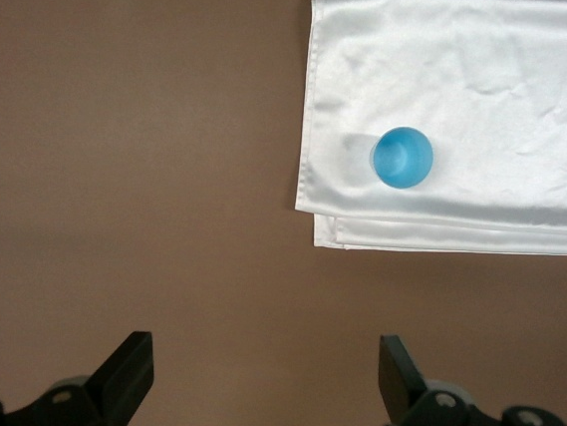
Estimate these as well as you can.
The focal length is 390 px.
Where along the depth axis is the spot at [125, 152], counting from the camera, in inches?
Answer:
23
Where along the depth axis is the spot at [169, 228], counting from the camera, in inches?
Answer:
23
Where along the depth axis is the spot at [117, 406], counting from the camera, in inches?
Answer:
5
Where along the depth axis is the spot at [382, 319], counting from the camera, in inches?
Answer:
23
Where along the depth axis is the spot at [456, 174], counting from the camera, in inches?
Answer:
22
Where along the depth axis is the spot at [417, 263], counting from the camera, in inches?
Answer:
23
